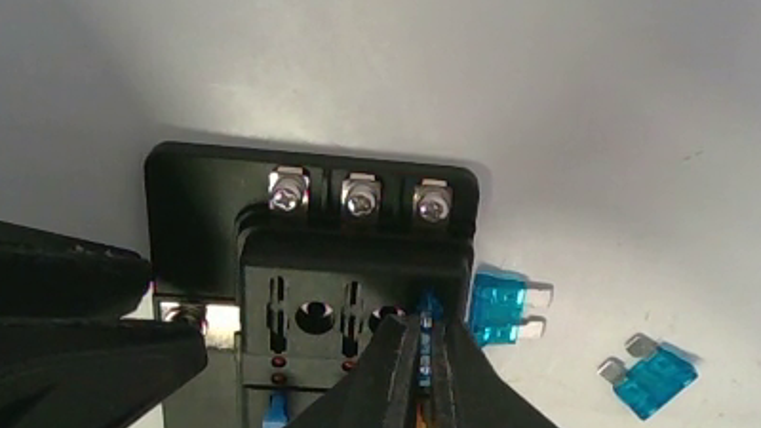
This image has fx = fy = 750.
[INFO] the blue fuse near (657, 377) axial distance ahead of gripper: 11 millimetres
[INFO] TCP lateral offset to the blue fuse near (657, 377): 60 millimetres right
